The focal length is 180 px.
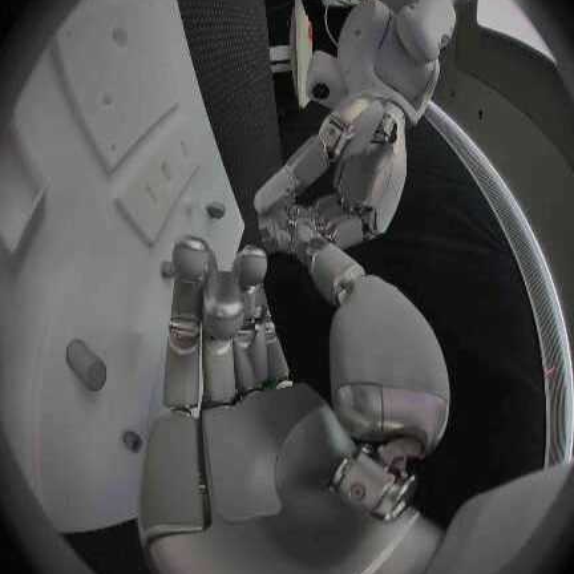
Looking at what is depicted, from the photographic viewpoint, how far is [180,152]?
15.2cm

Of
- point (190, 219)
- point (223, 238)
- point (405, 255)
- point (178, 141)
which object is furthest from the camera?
point (405, 255)

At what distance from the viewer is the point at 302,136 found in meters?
1.34

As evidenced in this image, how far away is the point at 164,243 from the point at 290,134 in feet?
5.27

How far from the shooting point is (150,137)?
0.11 meters

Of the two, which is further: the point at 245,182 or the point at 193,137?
the point at 245,182

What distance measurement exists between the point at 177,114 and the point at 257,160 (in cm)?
28.6

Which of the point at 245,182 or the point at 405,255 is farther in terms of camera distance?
the point at 405,255

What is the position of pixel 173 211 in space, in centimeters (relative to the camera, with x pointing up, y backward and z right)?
(6.5, -16.5, -12.5)

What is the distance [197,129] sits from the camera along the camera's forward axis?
17.4 centimetres

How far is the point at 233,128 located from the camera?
0.872 ft

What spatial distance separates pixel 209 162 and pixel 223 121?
0.262 feet

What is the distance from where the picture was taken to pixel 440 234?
0.85 meters

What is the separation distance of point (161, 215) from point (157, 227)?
0.01m

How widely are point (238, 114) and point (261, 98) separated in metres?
0.16

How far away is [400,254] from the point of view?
0.82 meters

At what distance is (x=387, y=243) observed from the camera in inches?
33.62

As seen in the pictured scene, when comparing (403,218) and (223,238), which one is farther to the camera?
(403,218)

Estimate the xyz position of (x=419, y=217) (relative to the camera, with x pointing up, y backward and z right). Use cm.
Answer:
(35.7, -91.8, 84.7)

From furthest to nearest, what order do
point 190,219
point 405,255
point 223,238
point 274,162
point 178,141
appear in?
point 405,255 → point 274,162 → point 223,238 → point 190,219 → point 178,141

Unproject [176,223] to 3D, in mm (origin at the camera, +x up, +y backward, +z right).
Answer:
(56, -172, -124)

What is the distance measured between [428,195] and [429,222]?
0.852 feet

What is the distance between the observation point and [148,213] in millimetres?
127
